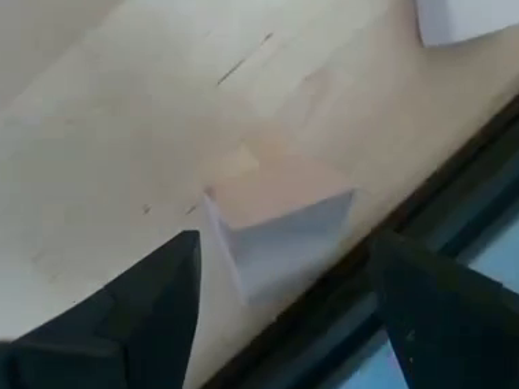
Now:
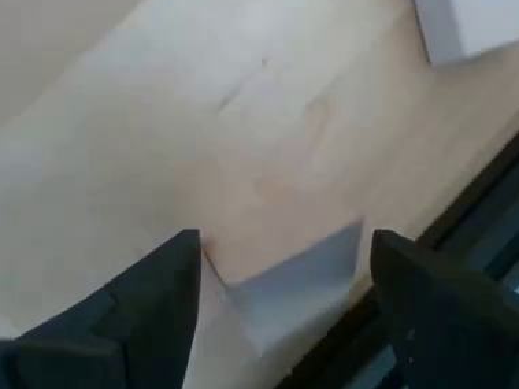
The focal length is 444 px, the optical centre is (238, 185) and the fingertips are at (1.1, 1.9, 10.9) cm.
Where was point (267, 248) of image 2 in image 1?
[262, 206]
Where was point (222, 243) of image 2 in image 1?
[221, 196]
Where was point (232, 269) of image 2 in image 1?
[229, 217]
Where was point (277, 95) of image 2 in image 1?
[279, 66]
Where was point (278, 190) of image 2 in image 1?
[274, 153]
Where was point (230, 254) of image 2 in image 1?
[229, 205]
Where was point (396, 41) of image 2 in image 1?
[392, 23]
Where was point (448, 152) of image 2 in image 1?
[432, 128]
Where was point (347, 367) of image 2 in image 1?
[326, 315]
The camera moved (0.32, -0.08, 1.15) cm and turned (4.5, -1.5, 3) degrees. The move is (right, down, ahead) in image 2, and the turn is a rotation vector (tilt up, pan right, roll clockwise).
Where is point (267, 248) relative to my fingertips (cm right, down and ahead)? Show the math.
Match in image 1: (262, 206)
Lens distortion: small, but the point shifts too little to triangulate reliably
Estimated depth ≈ 11.1 cm
Right of the camera = (x - centre x) · depth / focal length = (267 - 238) · 11.1 / 444 = 0.7 cm
Down from the camera = (y - centre y) · depth / focal length = (248 - 185) · 11.1 / 444 = 1.6 cm
From the fingertips = (right, down, depth) - fingertips = (0.7, 1.6, 11.1) - (1.1, 1.9, 10.9) = (-0.4, -0.3, 0.2) cm
Would the fingertips close on that exact spot? yes
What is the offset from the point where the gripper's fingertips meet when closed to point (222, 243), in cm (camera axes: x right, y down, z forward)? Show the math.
Match in image 1: (221, 196)
Lens distortion: small
Corrected for the turn = (221, 196) rotated by (-4.5, 1.5, -3) degrees = (234, 232)
Disparity in x = 234 - 222 = 12 px
Pixels from centre = 234 - 238 = -4 px
Depth = (focal length · move right - pixels from centre · move ahead) / disparity = (444 · 0.32 - (-4) · 1.15) / 12 = (142.08 - (-4.6)) / 12 = 146.68 / 12 = 12.2 cm
Right of the camera = (x - centre x) · depth / focal length = (222 - 238) · 12.2 / 444 = -0.4 cm
Down from the camera = (y - centre y) · depth / focal length = (243 - 185) · 12.2 / 444 = 1.6 cm
From the fingertips = (right, down, depth) - fingertips = (-0.4, 1.6, 12.2) - (1.1, 1.9, 10.9) = (-1.5, -0.3, 1.3) cm
Would the fingertips close on that exact spot? maybe
